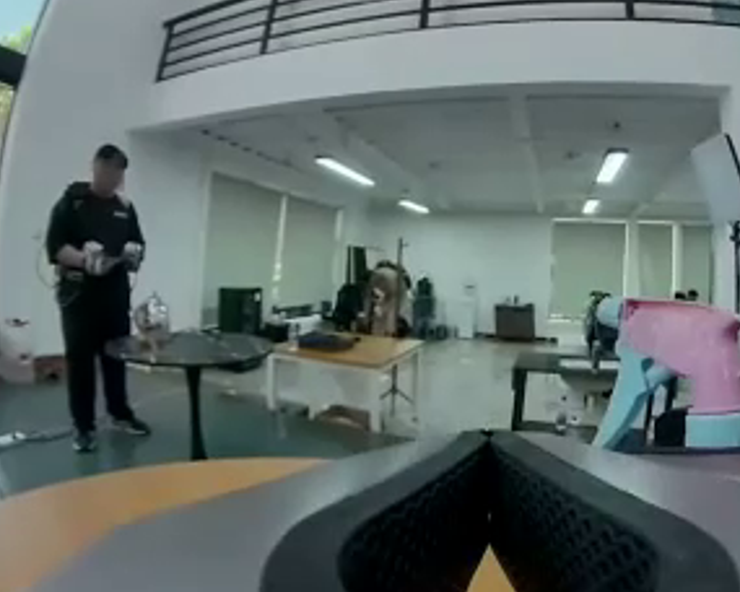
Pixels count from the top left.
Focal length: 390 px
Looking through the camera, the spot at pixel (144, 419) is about 2.83 m away.
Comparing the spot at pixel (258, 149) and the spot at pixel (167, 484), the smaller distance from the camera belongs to the spot at pixel (167, 484).
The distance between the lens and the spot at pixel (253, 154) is 5.23 m.
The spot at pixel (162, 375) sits 3.95 m from the camera.
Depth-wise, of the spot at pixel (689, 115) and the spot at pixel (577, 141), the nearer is the spot at pixel (689, 115).
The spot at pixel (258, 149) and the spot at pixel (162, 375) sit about 2.86 m from each other.
